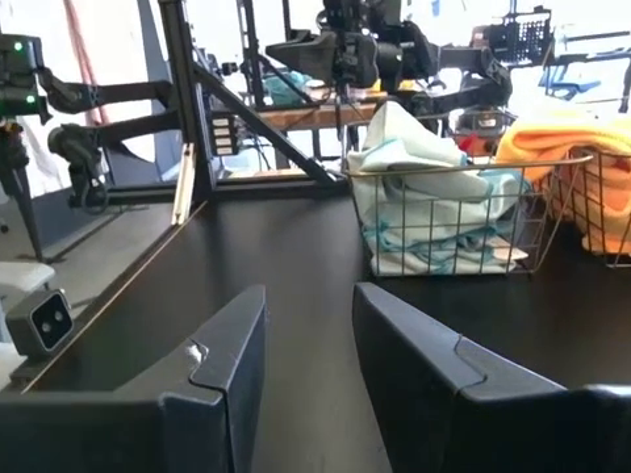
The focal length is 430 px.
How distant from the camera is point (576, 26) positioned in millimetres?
4356

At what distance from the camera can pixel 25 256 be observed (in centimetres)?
286.4

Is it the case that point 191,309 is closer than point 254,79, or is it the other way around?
point 191,309

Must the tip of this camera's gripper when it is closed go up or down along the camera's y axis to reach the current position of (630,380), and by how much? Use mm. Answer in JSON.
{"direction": "down", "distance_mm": 79}

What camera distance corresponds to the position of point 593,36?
4.367 m

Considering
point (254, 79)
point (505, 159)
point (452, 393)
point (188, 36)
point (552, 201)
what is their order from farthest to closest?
point (254, 79), point (188, 36), point (552, 201), point (505, 159), point (452, 393)

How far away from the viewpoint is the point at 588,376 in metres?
0.314

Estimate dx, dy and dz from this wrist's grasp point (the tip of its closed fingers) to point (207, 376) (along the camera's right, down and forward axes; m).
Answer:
(-0.016, 0.002, -0.049)

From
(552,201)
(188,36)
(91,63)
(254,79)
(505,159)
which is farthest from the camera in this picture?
(91,63)

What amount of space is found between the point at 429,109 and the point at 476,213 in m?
0.304

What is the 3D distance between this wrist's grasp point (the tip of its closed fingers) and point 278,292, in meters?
0.346

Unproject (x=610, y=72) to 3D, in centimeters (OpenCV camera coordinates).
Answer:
(293.5, -163.4, 452.4)

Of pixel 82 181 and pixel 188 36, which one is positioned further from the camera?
pixel 82 181

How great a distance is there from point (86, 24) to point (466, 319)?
2.919 metres

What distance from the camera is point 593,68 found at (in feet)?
14.900

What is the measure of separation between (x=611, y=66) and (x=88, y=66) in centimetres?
480.8

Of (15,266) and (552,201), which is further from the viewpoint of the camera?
(15,266)

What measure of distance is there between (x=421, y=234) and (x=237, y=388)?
0.383m

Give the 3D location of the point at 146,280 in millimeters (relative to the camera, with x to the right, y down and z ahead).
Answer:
(-203, 53, 500)

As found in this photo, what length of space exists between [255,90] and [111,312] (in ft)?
5.693

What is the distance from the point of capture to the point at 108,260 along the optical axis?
103.33 inches

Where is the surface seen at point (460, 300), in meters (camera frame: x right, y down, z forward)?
(0.134, 0.059, 0.413)

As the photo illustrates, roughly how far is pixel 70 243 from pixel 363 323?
3.389 m

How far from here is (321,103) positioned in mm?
1831

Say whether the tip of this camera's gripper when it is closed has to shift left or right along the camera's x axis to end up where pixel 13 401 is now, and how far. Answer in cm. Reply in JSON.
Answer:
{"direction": "left", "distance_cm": 2.4}

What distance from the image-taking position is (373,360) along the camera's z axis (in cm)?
9.3

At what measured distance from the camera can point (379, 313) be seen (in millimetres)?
89
